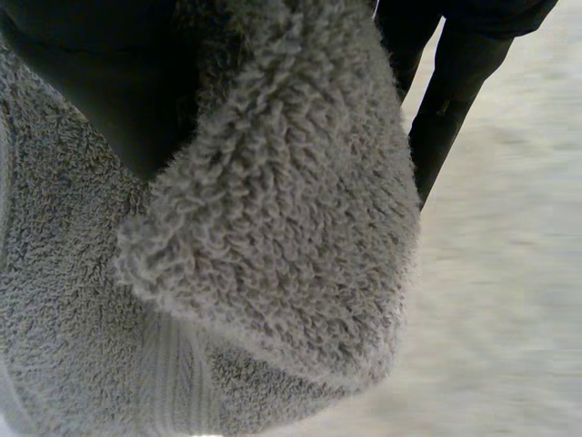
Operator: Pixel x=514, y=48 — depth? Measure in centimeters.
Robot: Around 54.5 cm.
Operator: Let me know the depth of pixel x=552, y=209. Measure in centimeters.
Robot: Around 48.1 cm.
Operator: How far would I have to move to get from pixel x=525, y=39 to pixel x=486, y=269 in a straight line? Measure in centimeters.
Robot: roughly 36.2 cm
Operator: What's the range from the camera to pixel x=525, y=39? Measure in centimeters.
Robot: Somewhere near 54.5 cm.
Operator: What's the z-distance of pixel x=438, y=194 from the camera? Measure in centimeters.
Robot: 52.0 cm from the camera.
